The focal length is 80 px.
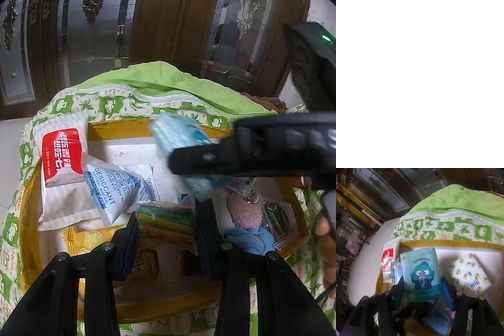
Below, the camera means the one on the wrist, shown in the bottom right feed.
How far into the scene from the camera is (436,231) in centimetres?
19.3

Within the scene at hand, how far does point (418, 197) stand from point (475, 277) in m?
1.197

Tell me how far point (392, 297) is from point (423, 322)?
10.1 centimetres

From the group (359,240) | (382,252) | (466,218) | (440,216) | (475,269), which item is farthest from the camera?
(359,240)

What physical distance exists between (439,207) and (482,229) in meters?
0.126

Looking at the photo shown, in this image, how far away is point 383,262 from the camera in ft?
0.651

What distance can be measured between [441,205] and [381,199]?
1.745 m

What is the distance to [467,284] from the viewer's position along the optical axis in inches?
3.63

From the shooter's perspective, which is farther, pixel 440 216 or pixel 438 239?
pixel 440 216

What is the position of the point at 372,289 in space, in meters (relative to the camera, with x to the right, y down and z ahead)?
(-0.915, 0.679, 1.174)

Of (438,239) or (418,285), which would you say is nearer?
(418,285)

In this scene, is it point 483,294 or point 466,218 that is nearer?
point 483,294

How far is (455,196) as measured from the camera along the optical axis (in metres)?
0.189

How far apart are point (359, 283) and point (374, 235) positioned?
1.594 meters

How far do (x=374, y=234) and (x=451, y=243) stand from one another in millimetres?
2737

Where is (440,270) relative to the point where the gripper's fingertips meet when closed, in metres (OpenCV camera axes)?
(0.038, -0.006, 0.038)

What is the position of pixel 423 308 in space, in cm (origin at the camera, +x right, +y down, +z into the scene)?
(0.5, 10.5, 12.2)

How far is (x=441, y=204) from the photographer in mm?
202

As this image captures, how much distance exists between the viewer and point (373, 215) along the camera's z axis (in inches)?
79.06

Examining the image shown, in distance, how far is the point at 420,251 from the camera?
0.115 meters

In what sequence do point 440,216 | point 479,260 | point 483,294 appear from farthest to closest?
point 440,216 > point 479,260 > point 483,294

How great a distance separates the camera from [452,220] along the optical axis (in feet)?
0.574

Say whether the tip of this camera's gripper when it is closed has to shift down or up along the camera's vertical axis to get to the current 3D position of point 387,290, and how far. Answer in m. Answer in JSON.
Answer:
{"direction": "down", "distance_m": 0.072}

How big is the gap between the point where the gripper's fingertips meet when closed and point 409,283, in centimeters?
3.3

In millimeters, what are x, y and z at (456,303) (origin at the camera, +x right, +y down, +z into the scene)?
(37, 51, 61)

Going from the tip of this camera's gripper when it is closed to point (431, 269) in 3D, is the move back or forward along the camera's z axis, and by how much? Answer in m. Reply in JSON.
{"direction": "back", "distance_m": 0.022}

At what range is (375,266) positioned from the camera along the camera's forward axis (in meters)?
1.381
